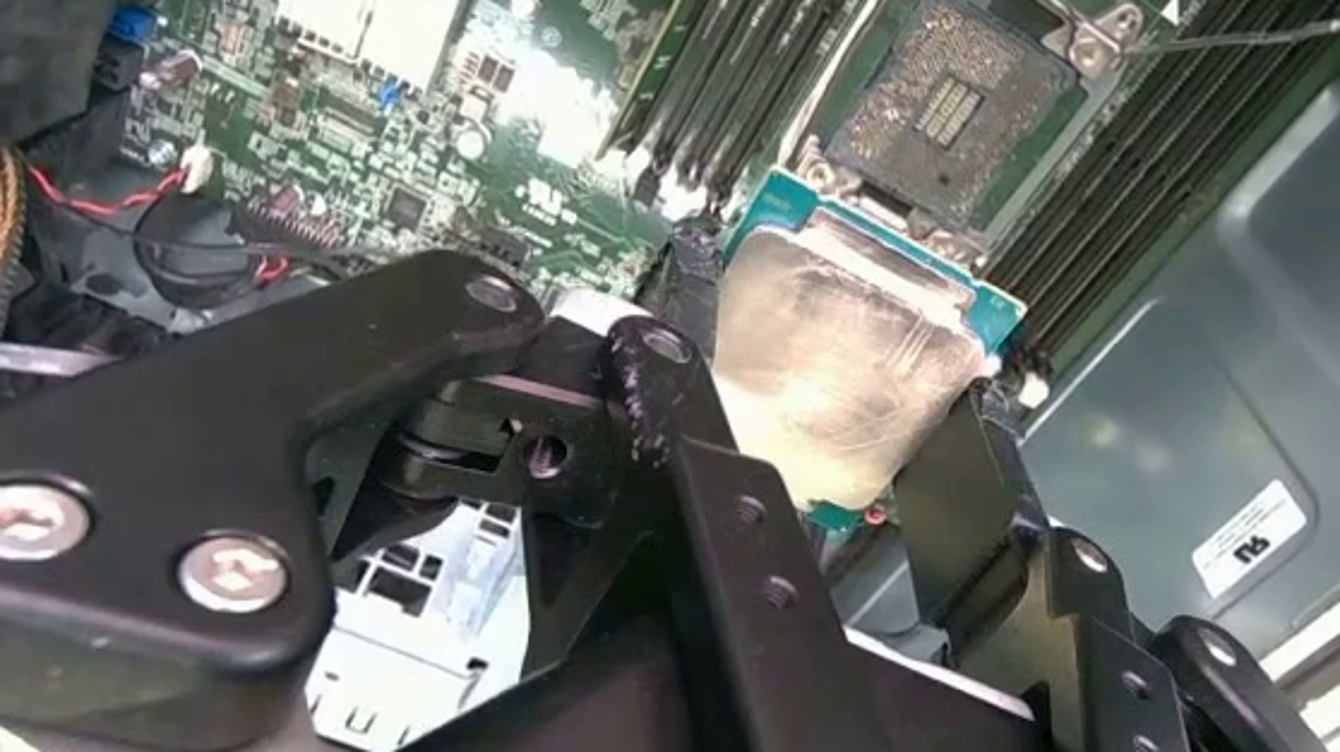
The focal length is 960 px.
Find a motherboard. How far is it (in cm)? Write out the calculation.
Location: (519, 54)
Edges: (142, 74), (1321, 74)
Apparent size = 1321 - 142 = 1179 px
True size ≈ 34.7 cm
Depth = focal length * true size / apparent size = 960 * 34.7 / 1179 = 28.3 cm
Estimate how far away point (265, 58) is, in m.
0.278
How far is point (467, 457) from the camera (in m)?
0.102
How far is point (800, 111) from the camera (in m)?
0.283
